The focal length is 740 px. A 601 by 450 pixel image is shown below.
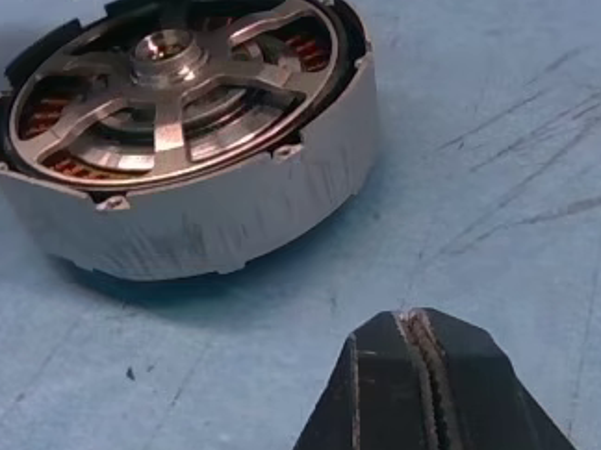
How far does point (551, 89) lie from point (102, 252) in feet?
0.432

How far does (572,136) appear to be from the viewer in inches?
7.57

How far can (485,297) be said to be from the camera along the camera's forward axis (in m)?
0.157

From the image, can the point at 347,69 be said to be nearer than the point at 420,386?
No

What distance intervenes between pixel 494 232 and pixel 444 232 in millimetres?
12

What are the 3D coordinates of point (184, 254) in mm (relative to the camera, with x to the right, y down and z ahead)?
(-25, 6, 157)

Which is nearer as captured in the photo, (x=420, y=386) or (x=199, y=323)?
(x=420, y=386)

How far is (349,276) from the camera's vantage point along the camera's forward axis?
167mm

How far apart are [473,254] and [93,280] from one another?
0.091m

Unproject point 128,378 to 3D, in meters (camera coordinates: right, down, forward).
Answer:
(-0.036, 0.033, 0.156)

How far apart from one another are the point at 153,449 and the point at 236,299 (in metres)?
0.040

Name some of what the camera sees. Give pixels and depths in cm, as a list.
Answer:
- motor housing (199,228): 15.3 cm
- spoked rotor (167,86): 17.3 cm

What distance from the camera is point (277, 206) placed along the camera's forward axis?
0.512ft

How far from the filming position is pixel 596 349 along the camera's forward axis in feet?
0.467

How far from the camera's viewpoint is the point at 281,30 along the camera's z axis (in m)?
0.187

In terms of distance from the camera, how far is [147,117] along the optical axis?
0.169 meters

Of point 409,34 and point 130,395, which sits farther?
point 409,34

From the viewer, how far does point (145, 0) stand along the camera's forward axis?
204 millimetres
